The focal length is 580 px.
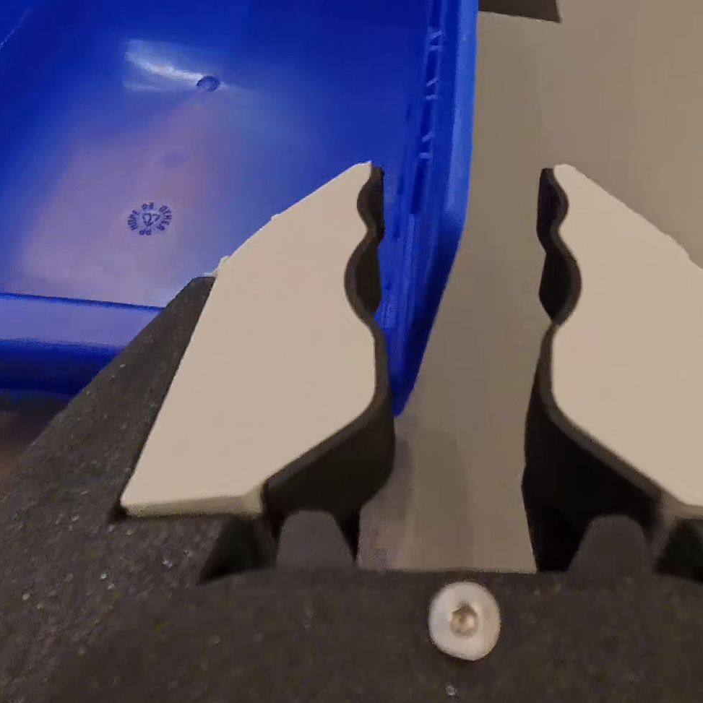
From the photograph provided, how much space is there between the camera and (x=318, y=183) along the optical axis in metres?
0.239

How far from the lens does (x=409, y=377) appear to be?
0.503 feet

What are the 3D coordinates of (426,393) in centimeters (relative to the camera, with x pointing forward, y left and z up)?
(20.4, -2.7, -1.2)

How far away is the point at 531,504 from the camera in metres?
0.188

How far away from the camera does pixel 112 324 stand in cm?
15.7

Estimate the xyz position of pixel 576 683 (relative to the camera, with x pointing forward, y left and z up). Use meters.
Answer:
(0.050, -0.018, -0.025)

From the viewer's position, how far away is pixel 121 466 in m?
0.075

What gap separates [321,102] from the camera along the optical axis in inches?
10.16

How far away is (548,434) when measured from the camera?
2.83 inches

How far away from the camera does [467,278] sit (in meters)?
0.221

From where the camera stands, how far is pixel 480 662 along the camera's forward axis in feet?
0.173

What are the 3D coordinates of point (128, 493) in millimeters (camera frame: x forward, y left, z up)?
(73, 22, -13)

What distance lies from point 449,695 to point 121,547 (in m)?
0.035
